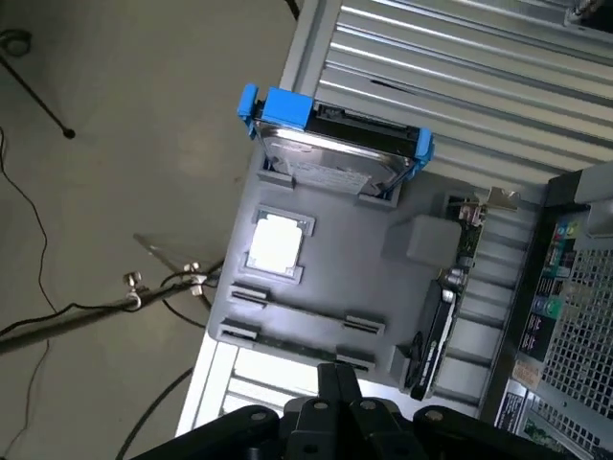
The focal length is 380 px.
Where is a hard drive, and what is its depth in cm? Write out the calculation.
Position in the image: (343, 152)
Edge pixels: (251, 125), (416, 171)
Span in the image = sqrt((416 - 251)^2 + (171 - 125)^2) = 171 px
True span ≈ 10.6 cm
Distance = focal length * true span / span in the image = 380 * 10.6 / 171 = 23.6 cm
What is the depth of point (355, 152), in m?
0.22
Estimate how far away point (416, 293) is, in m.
0.36
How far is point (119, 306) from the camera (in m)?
0.50
